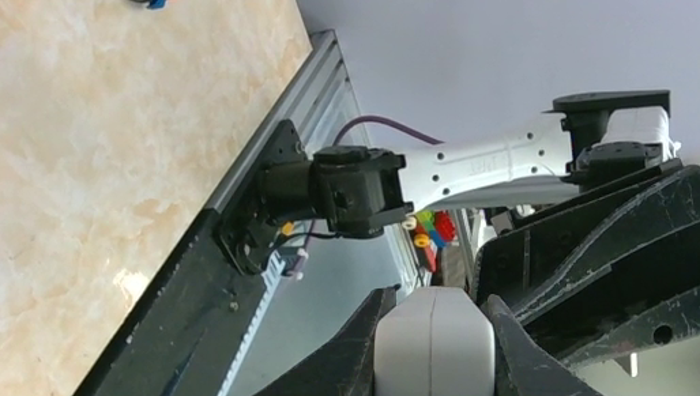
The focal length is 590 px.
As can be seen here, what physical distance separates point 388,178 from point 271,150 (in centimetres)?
15.2

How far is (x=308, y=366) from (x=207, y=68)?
51.6cm

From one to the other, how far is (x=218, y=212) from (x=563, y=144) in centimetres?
34.6

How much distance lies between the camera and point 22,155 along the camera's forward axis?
389 millimetres

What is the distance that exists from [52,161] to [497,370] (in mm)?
381

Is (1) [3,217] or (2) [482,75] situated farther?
(2) [482,75]

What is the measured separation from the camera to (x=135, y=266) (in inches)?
18.45

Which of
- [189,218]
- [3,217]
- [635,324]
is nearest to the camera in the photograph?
[635,324]

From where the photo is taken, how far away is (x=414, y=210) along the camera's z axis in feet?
1.88

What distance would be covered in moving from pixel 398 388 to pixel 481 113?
2.729 ft

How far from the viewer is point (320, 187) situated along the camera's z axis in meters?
0.58

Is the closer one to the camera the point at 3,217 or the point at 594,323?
the point at 594,323

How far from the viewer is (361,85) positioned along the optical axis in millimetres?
901

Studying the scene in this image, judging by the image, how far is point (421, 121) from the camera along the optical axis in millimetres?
922

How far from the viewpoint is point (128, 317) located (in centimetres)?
46.3

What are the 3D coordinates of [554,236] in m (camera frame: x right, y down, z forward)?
(0.085, 0.016, 0.234)

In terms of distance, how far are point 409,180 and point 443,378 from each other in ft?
1.59

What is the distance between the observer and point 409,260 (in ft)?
3.66

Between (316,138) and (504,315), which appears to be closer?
(504,315)

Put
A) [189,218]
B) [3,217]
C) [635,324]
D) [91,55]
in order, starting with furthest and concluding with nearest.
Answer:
1. [189,218]
2. [91,55]
3. [3,217]
4. [635,324]

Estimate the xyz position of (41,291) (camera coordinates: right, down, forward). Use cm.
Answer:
(-18.9, 5.9, 39.1)

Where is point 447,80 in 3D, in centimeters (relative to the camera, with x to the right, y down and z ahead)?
(14.4, -17.0, 85.8)

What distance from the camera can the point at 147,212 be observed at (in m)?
0.48
